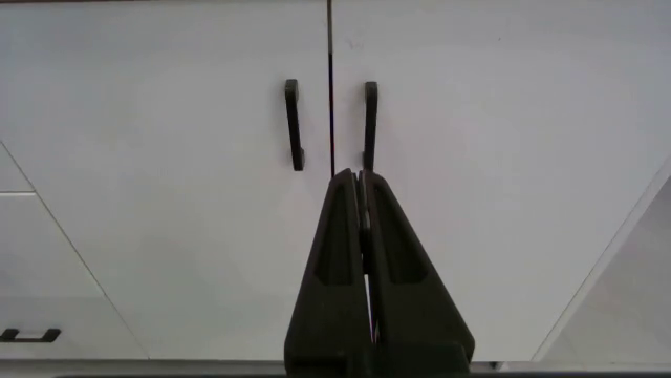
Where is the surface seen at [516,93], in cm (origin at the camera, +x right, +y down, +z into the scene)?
(19.8, -10.2, 36.6)

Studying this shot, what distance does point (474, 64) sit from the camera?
1.135 ft

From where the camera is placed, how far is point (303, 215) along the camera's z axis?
479 mm

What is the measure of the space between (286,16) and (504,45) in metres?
0.213

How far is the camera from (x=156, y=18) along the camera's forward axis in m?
0.317

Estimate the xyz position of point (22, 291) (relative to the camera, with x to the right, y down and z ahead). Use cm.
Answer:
(-57.1, 18.9, 62.9)

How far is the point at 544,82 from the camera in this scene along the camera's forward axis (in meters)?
0.357

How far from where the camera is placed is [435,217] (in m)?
0.485

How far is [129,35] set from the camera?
12.87 inches

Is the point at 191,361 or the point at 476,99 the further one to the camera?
the point at 191,361

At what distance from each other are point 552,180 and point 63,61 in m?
0.577

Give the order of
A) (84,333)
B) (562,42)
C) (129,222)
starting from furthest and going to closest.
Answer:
(84,333), (129,222), (562,42)

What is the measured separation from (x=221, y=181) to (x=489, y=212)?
14.40 inches

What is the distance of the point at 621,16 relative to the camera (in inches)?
12.38

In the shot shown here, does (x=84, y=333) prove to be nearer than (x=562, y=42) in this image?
No

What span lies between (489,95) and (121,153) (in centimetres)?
43.4

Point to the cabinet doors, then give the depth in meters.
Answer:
(351,126), 0.394 meters

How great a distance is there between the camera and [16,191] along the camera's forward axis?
46.3 centimetres
